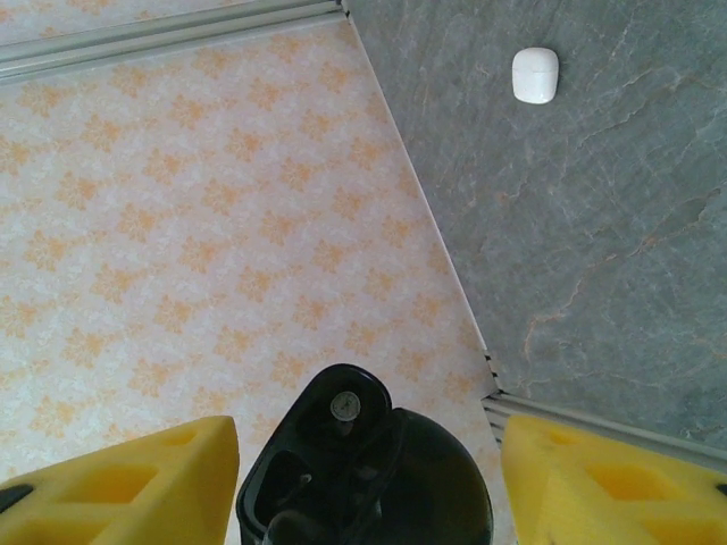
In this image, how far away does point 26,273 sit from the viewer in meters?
0.598

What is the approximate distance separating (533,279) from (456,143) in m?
0.193

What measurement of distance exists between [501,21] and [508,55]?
0.031 m

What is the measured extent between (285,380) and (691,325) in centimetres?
51.9

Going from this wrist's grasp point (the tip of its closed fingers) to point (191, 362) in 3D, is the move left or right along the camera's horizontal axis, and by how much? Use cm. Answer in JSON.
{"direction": "left", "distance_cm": 25.7}

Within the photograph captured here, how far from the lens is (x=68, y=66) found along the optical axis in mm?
636

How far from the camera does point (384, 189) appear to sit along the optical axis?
0.761 metres

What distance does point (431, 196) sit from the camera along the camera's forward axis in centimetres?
66.4

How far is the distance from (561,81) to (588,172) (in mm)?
82

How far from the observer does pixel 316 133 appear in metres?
0.739

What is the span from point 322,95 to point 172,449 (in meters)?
0.750

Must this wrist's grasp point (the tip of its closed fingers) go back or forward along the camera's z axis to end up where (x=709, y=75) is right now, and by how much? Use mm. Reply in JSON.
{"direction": "forward", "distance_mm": 188}

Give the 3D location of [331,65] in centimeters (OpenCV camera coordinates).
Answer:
(-6.4, -35.0, 76.0)

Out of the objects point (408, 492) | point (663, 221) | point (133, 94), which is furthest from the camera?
point (133, 94)

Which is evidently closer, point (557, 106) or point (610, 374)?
point (557, 106)

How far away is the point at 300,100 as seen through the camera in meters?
0.738

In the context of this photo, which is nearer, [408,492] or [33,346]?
[408,492]

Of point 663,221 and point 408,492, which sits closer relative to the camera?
point 408,492

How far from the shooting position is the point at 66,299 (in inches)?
23.94

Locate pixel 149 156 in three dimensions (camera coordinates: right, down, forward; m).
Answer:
(-0.328, -0.169, 0.662)

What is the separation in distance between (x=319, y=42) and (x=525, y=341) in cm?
59.1

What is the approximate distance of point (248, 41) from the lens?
724 mm

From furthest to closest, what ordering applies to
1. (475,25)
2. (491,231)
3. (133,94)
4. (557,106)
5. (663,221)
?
1. (133,94)
2. (491,231)
3. (475,25)
4. (557,106)
5. (663,221)

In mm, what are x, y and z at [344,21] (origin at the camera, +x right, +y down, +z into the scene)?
(-41, -436, 775)

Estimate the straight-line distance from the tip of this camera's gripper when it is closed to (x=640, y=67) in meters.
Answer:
0.349

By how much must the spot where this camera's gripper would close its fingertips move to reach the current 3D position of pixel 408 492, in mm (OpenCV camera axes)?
(12, 31, 38)

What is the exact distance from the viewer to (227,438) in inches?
3.45
